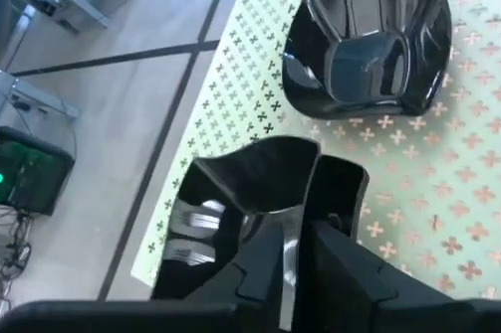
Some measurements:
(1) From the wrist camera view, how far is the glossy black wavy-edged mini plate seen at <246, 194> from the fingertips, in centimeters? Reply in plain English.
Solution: The distance separating the glossy black wavy-edged mini plate seen at <246, 194> from the fingertips is 4.5 centimeters.
